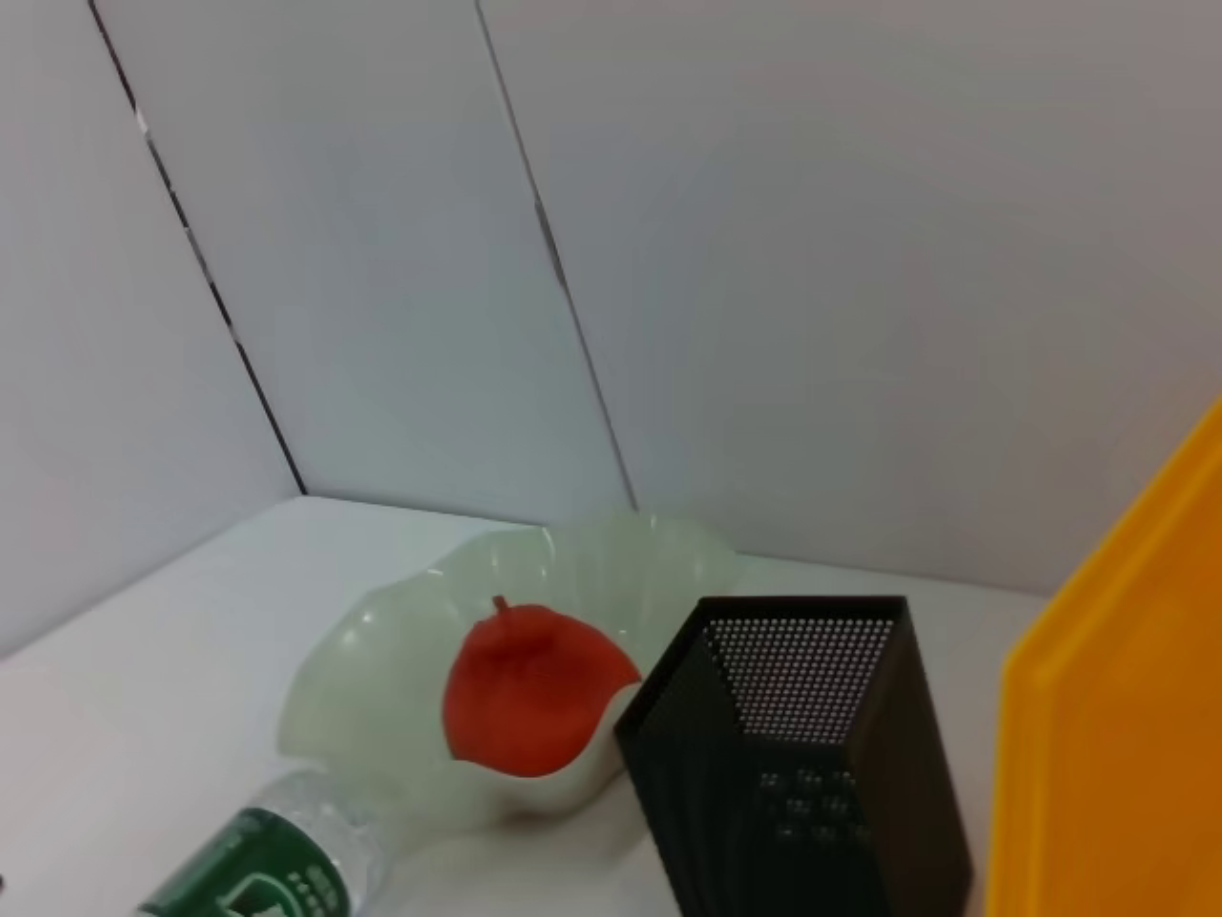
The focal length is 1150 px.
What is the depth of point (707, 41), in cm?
50.5
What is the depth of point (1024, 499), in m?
0.507
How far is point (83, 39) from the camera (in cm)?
83.5
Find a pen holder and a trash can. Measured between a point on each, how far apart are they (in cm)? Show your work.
Pen holder: pixel (802, 763), depth ≈ 31.1 cm
Trash can: pixel (1129, 726), depth ≈ 32.1 cm
Difference across the image ≈ 9.1 cm
Depth difference = 32.1 - 31.1 = 1.0 cm
Distance = sqrt(difference across the image^2 + depth difference^2) = sqrt(9.1^2 + 1.0^2) = 9.2 cm
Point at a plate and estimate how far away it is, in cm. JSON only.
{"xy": [382, 669], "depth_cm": 57.0}
